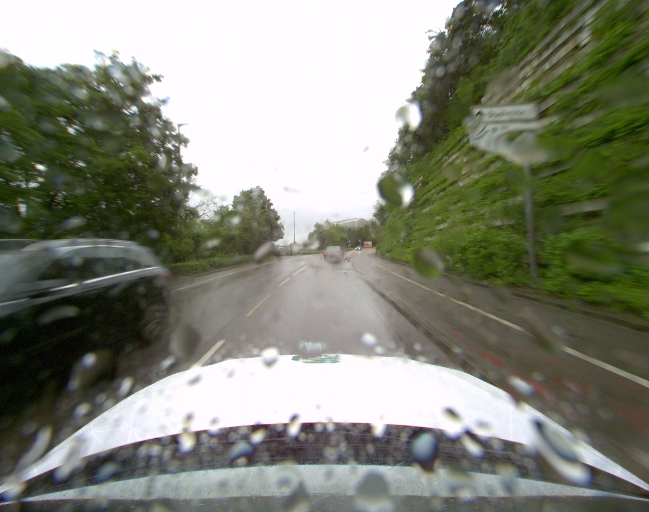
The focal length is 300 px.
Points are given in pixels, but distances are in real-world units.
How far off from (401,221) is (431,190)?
17.7ft

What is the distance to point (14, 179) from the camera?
17.3 feet

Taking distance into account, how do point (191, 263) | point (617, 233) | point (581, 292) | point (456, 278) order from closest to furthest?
1. point (581, 292)
2. point (617, 233)
3. point (456, 278)
4. point (191, 263)

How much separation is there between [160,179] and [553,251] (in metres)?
11.0

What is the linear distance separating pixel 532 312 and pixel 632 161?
3.57 metres

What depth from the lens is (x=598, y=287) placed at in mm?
5342

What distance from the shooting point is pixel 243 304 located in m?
7.59

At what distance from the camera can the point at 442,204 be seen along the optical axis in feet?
54.3

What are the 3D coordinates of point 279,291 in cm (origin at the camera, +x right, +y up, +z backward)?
(-148, -112, -960)

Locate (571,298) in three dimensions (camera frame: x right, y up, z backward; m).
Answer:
(4.63, -0.79, -5.89)

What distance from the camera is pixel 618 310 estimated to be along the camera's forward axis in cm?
503

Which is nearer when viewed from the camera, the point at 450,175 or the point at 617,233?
the point at 617,233

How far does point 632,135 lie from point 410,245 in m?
17.6

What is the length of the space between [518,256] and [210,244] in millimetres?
17925

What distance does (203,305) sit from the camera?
730cm

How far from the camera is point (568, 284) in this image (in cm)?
582

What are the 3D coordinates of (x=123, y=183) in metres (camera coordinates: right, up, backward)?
(-5.88, 2.08, -8.31)

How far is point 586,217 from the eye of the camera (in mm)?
7319

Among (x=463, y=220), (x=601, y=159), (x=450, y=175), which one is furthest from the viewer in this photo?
(x=450, y=175)

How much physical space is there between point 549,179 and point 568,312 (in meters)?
4.23

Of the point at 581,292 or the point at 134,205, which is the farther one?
the point at 134,205

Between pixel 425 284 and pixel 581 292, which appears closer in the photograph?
pixel 581 292

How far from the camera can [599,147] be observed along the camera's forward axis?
683 cm
